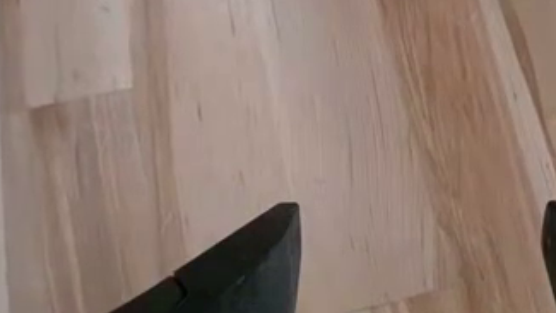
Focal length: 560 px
The distance between the lens and the surface at (247,72) is 20 centimeters.
In camera coordinates, the surface at (500,134) has a depth of 18 centimeters.
Between the surface at (394,195) and the surface at (500,134), the distance is 4 centimeters.
Comparing how far the surface at (21,26) and the surface at (394,195) are from the camera, the nearer is the surface at (394,195).
The camera's distance to the surface at (502,45) comes out to 19 centimeters.
From where the picture was taken, the surface at (72,33) is about 21 centimeters away.
Measured point to point, the surface at (21,26) and the surface at (502,45) are 17 centimeters apart.
Along the camera's viewing axis, the surface at (118,79) is 20 centimeters out.
